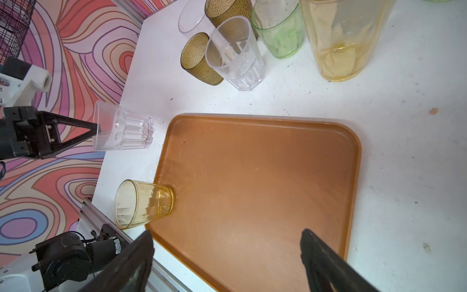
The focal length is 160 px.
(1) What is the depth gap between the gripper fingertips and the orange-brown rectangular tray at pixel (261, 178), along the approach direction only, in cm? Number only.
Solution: 15.3
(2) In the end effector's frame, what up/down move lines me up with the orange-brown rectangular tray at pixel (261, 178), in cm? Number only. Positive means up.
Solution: -7.8
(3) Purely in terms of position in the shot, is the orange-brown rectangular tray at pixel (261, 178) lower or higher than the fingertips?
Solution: higher
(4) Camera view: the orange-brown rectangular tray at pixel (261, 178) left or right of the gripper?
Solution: right
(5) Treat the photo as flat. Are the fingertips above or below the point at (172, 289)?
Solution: above
